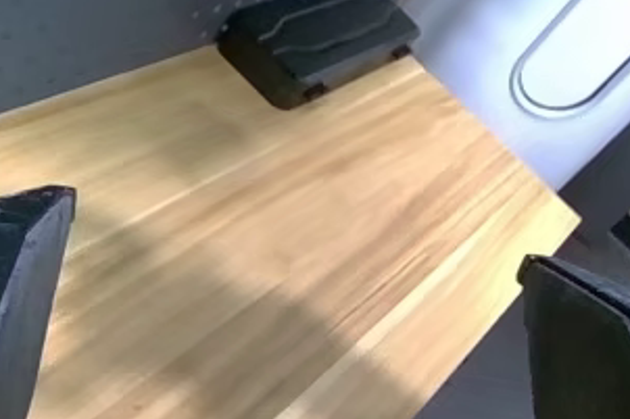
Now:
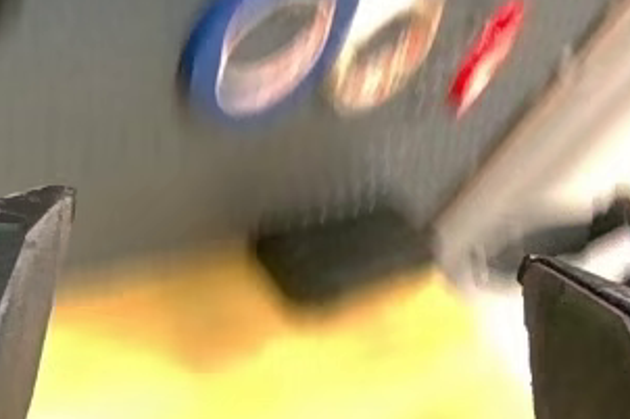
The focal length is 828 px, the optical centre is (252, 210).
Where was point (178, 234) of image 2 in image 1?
[150, 10]
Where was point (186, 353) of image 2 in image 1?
[178, 139]
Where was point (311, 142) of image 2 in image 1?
out of view
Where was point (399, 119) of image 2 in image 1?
out of view
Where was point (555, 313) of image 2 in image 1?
on the gripper
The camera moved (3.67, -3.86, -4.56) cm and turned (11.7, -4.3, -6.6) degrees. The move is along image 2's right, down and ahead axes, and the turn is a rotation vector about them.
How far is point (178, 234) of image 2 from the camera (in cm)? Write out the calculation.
In image 1: (150, 10)
Lens distortion: small
Without the rotation = (150, 10) rotated by (-11.7, 4.3, 6.6) degrees = (228, 177)
Shift in y = 177 - 234 = -57 px
Pixels from centre = 177 - 210 = -33 px
Depth = (focal length * move down - pixels from centre * move ahead) / shift = (828 * (-3.86) - (-33) * (-4.56)) / (-57) = (-3196.08 - 150.48) / (-57) = -3346.56 / (-57) = 58.7 cm
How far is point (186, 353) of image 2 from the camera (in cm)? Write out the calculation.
In image 1: (178, 139)
Lens distortion: small
Without the rotation = (178, 139) rotated by (-11.7, 4.3, 6.6) degrees = (239, 304)
Shift in x = 239 - 186 = 53 px
Pixels from centre = 239 - 252 = -13 px
Depth = (focal length * move right - pixels from centre * move ahead) / shift = (828 * 3.67 - (-13) * (-4.56)) / 53 = (3038.76 - 59.28) / 53 = 2979.48 / 53 = 56.2 cm
